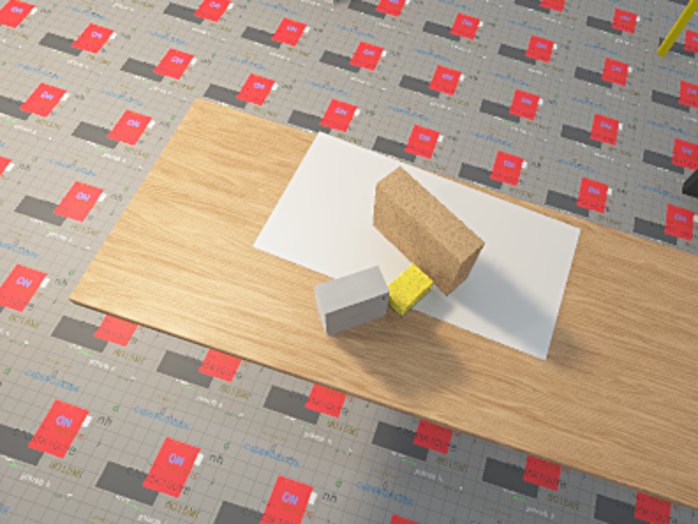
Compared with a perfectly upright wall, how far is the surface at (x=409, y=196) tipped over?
89°

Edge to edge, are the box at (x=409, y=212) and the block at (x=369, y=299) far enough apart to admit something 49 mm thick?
yes

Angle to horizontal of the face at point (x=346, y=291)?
0°

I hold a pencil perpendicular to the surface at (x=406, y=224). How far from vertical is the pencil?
89°

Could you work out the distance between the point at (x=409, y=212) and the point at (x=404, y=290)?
161 mm

